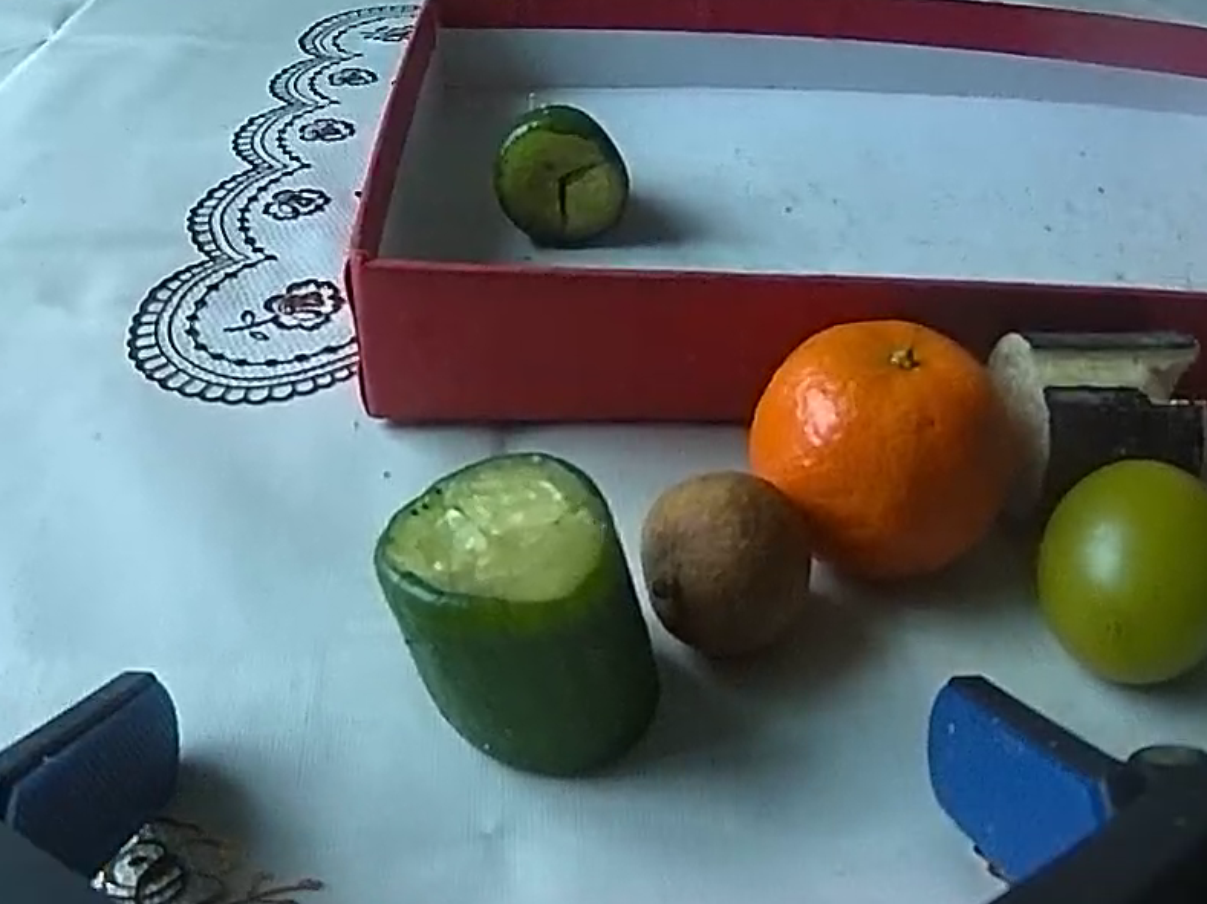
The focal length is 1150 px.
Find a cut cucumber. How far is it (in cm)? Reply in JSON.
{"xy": [507, 577], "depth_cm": 13.7}
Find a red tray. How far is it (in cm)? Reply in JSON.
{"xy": [973, 170], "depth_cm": 30.8}
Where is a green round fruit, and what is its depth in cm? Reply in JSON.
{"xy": [1143, 571], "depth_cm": 14.6}
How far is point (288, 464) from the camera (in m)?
0.203
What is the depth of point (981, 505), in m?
0.168
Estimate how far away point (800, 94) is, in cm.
35.1
